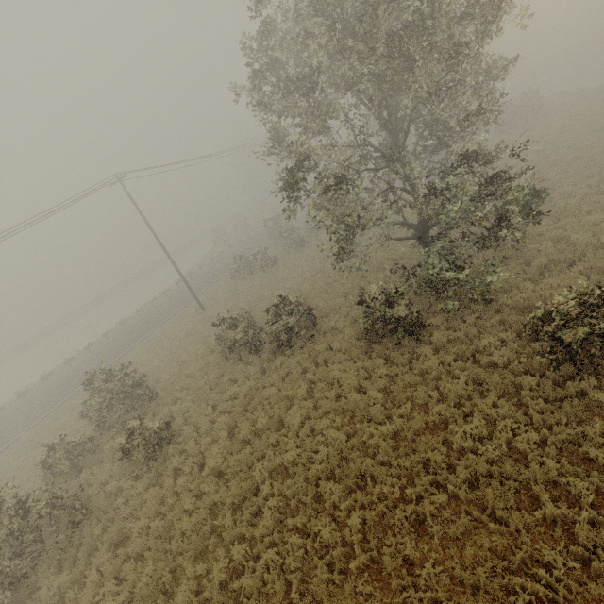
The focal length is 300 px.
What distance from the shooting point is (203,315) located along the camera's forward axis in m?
26.7

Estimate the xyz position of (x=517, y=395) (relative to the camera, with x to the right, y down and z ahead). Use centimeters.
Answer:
(644, 281, 902)

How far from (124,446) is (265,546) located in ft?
22.8

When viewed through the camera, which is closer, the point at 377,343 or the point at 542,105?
the point at 377,343

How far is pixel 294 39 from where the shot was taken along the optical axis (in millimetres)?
11891

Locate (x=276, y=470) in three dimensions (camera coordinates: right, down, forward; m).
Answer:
(-0.89, 5.77, 10.35)

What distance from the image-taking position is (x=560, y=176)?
19250 mm

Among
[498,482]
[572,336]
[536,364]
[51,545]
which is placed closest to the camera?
[498,482]

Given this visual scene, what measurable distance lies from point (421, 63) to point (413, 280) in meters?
7.13

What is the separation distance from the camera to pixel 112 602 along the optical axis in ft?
28.0

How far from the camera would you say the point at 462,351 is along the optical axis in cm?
1073

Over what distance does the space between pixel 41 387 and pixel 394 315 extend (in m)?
33.7

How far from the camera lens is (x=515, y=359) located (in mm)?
9969

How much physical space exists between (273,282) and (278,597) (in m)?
20.6

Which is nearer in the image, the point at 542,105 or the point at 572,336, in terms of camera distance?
the point at 572,336

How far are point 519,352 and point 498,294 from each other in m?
3.19

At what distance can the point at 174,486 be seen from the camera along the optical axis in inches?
460

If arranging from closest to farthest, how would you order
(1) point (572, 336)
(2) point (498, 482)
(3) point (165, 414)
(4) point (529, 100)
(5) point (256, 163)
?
(2) point (498, 482), (1) point (572, 336), (3) point (165, 414), (4) point (529, 100), (5) point (256, 163)

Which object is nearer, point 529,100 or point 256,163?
point 529,100

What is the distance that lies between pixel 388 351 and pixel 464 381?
3156 mm

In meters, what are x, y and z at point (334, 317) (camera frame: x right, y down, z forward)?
(1.81, 0.86, 16.75)
